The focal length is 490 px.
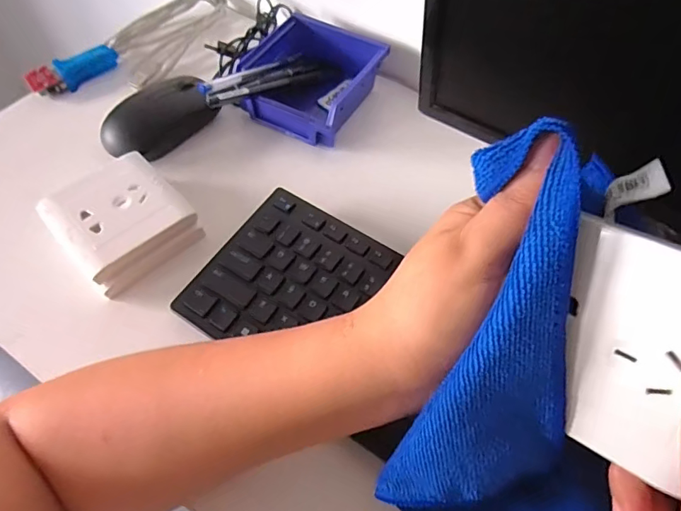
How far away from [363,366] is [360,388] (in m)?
0.011

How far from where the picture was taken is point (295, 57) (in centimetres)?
46.9

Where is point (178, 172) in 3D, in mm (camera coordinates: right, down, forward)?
(-136, -70, 410)

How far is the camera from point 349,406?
0.211 m

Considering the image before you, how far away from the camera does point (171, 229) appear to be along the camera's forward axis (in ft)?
1.174

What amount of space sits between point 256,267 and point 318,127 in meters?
0.143

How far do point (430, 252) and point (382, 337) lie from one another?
0.133ft

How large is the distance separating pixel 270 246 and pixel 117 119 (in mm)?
186

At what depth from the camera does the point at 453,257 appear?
0.192 m

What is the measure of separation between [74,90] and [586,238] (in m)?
0.475

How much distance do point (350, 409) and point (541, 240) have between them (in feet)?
0.348

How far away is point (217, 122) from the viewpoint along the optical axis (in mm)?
456

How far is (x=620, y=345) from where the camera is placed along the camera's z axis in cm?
18.2

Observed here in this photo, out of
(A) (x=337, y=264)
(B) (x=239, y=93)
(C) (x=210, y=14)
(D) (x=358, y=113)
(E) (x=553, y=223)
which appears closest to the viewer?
(E) (x=553, y=223)

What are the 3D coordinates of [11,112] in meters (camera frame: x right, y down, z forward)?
(-0.302, -0.131, 0.446)

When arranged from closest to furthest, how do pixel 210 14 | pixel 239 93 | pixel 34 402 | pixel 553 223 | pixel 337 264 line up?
pixel 553 223 < pixel 34 402 < pixel 337 264 < pixel 239 93 < pixel 210 14

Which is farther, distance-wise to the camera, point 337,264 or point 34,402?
point 337,264

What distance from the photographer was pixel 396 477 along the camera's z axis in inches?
8.77

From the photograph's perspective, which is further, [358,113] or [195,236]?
[358,113]

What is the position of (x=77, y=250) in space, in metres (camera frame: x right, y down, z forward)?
(-0.187, -0.003, 0.347)

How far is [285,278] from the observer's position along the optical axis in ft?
1.130

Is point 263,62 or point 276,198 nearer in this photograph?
point 276,198

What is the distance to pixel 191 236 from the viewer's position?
1.230 ft
